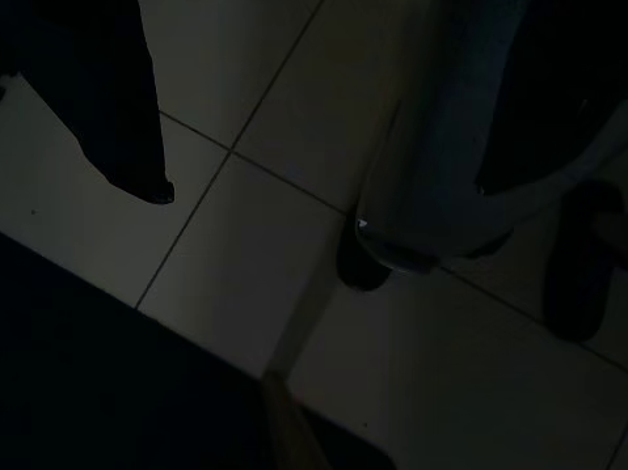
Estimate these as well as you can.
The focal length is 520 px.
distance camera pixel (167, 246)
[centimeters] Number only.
66

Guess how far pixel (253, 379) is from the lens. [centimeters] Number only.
64

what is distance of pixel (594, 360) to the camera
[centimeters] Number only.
66

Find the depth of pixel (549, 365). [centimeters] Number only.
66

